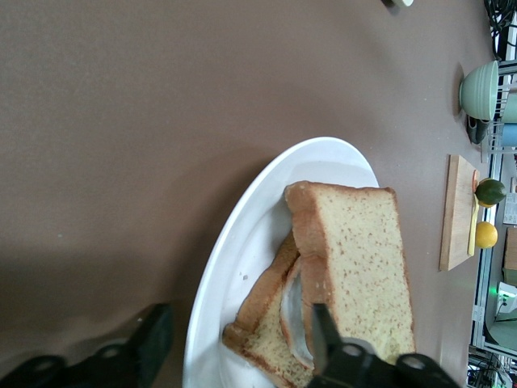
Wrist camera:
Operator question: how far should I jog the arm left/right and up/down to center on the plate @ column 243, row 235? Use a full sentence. The alignment correction needed for the plate @ column 243, row 235 in the gripper's frame is 0.1 cm to the right and 4.3 cm up.
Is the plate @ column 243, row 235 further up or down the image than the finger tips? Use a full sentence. The plate @ column 243, row 235 is further up in the image.
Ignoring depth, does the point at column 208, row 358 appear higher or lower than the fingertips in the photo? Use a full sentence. The point at column 208, row 358 is lower in the photo.
